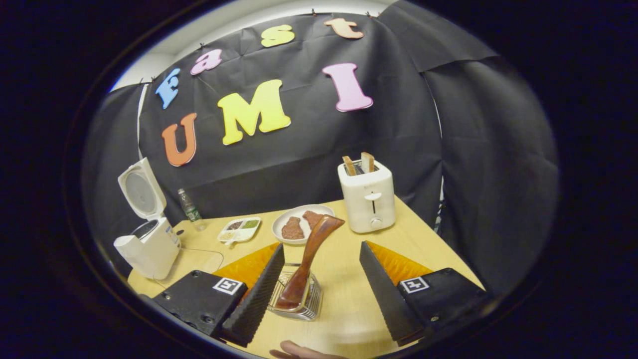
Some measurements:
Input: Where along the depth axis is the point at <225, 89>, counting from the camera in millimetres? A rough figure will do. Number only.
Output: 577
Input: How far does the point at <216, 237> lie from the point of view of this shot in millimetres? A rough figure will do. Number only.
Output: 488
Input: How far does the camera sit from the point at <352, 154> in millimetres? A rough figure will do. Number only.
Output: 662
Input: Say which is nearer to the lens: the point at <402, 249> or the point at <277, 198>.
Output: point at <402, 249>
Input: Could you estimate how far the point at <422, 222> is from the camera in millimetres? A rough figure will do. Number only.
Output: 353
Input: Give the 3D distance separating the point at <277, 198> and the point at <422, 222>. In millimetres, please. A rough figure will do. Number only.
Output: 600
Input: Quick check: how far is the point at <402, 249> from the point at <225, 89> in millimetres? A rough figure will do. Number only.
Output: 1028
Input: Distance from camera to the point at <235, 106>: does it exceed 1000 millimetres? Answer yes or no.
Output: no
